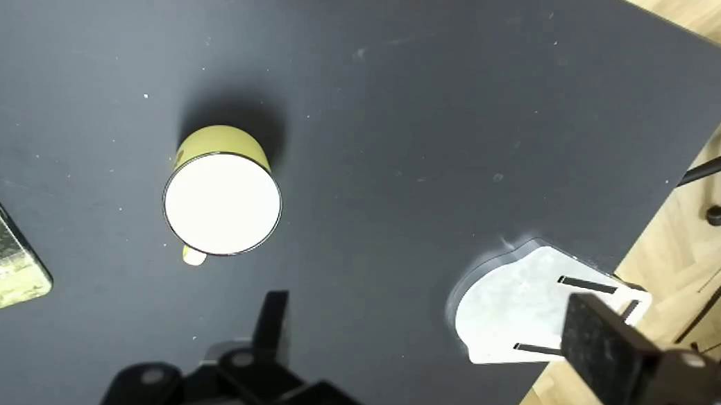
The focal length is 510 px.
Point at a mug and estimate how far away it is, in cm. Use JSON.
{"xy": [224, 141], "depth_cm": 42.4}
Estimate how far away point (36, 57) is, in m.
0.411
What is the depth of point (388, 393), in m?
0.713
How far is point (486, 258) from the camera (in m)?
0.615
